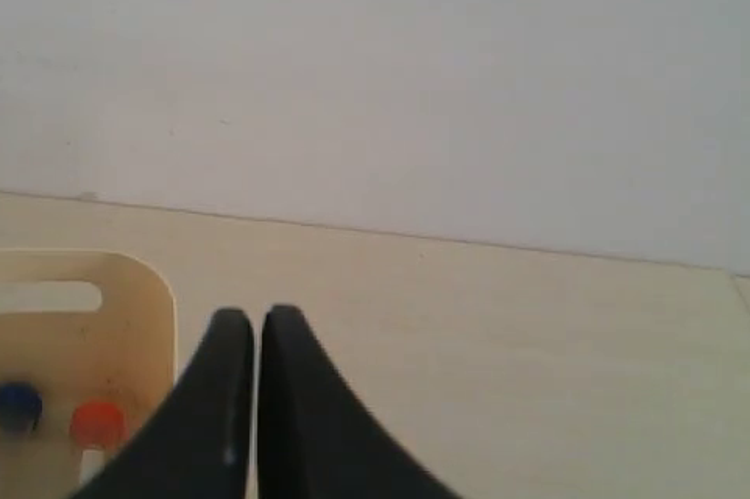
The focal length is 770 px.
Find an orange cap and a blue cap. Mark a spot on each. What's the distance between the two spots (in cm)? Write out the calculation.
Orange cap: at (99, 420), depth ≈ 51.8 cm
Blue cap: at (14, 404), depth ≈ 51.7 cm
Difference in the image plane ≈ 5.7 cm
Depth difference = 51.8 - 51.7 = 0.1 cm
Straight-line distance = √(difference in the image plane² + depth difference²) = √(5.7² + 0.1²) = 5.7 cm
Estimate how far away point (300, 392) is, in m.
0.089
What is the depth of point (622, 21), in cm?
54.7
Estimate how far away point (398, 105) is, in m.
0.612
